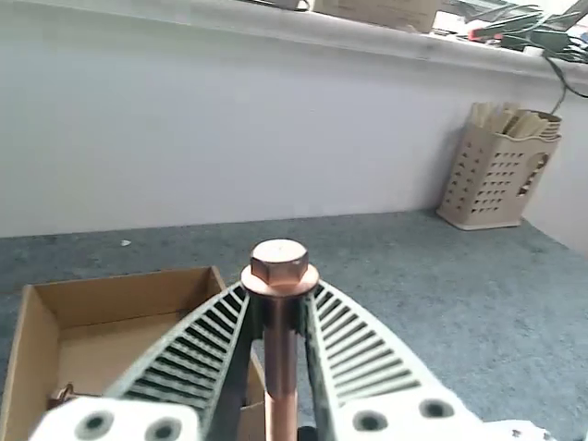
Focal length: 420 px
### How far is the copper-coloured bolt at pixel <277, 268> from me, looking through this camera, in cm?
11.3 cm

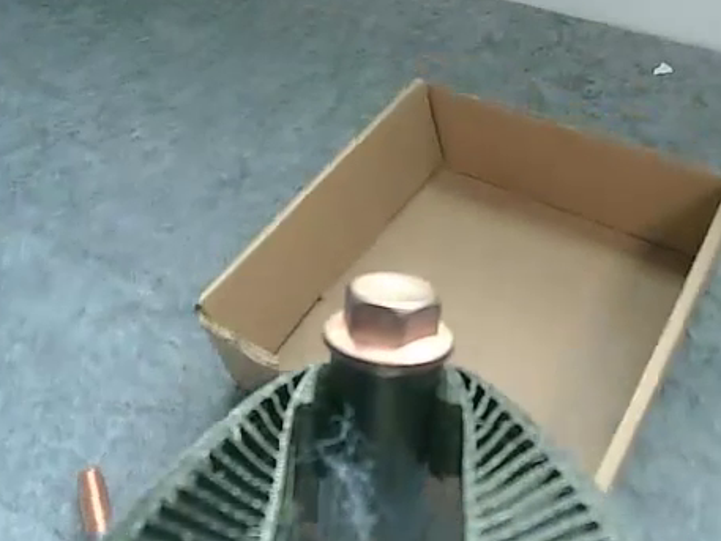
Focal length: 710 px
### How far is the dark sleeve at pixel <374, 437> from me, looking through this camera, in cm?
11.4 cm

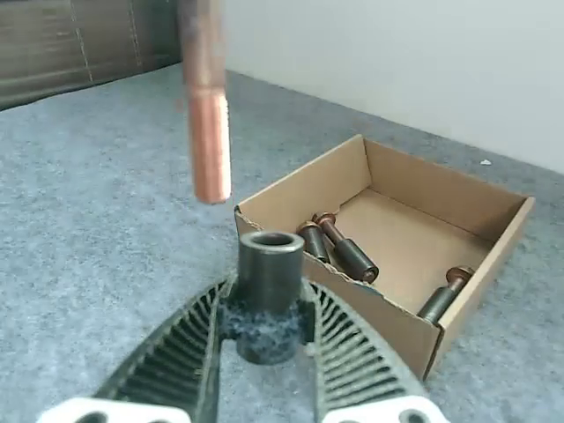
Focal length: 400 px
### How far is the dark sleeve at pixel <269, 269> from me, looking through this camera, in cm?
10.2 cm

